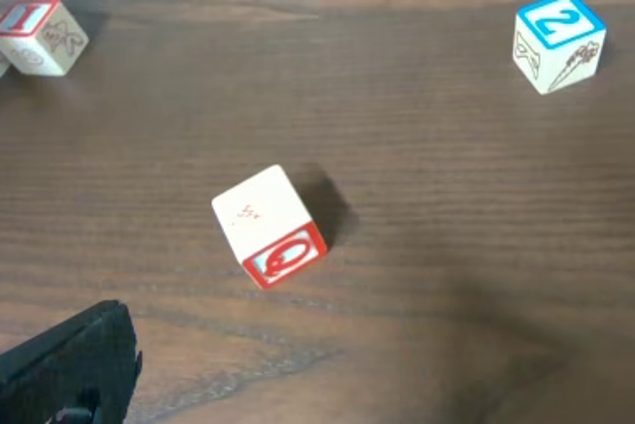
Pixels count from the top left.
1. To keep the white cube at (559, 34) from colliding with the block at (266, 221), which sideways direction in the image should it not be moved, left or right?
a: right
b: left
b
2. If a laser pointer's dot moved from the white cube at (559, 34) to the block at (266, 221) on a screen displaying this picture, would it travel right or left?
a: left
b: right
a
